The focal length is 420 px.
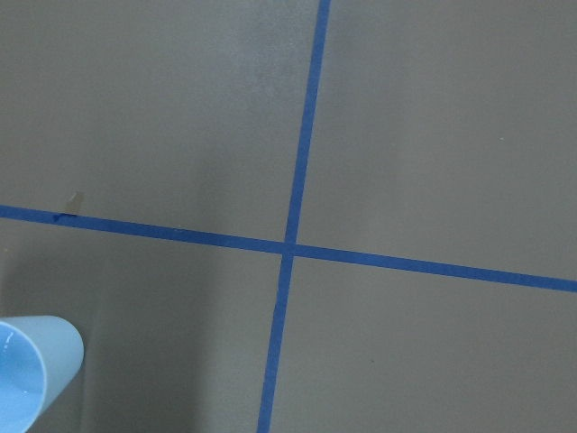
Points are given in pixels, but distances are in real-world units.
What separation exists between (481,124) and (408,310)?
6.99 inches

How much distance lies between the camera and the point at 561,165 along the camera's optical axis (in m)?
0.375

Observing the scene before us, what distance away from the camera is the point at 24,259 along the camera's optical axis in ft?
1.089

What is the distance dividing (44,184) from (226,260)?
160 millimetres

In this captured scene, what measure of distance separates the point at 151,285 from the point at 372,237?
18.8 cm

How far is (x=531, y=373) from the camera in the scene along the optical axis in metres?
0.359

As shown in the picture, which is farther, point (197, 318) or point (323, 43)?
point (323, 43)

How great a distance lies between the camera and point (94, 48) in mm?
349

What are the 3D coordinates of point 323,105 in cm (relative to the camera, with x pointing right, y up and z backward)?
(3.0, 9.4, -36.1)

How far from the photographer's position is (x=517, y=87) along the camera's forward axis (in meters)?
0.377

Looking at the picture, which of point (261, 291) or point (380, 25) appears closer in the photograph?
point (261, 291)

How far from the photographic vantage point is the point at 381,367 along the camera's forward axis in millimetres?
349

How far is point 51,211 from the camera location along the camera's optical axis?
33.6cm

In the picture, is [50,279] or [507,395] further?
[507,395]

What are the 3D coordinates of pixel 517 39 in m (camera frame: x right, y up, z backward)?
(0.210, 0.161, -0.380)

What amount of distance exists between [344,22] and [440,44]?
3.49 inches

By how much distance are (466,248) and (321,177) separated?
0.141 metres

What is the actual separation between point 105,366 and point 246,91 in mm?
253

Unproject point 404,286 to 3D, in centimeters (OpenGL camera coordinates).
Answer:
(9.9, -6.1, -35.5)

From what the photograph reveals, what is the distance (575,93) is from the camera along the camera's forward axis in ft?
1.249

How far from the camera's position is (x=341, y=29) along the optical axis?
0.367 metres
